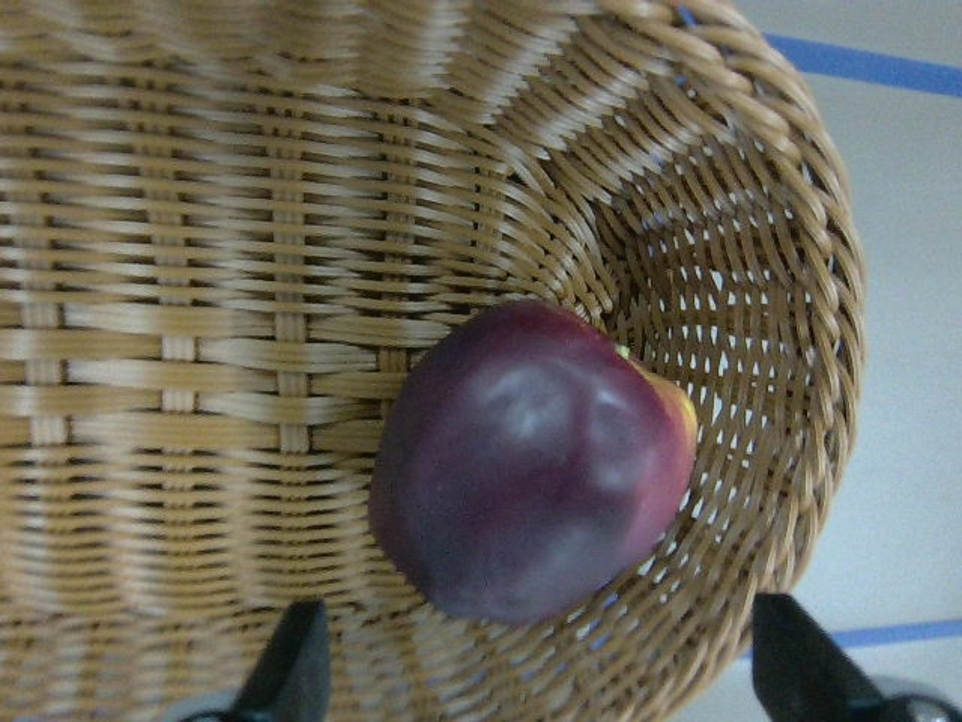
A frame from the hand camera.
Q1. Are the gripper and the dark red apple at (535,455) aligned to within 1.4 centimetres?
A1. no

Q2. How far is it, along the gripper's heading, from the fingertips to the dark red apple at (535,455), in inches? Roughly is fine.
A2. Roughly 1 inch.

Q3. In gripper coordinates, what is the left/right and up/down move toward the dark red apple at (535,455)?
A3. The gripper should go 0.1 centimetres right and 3.1 centimetres up.

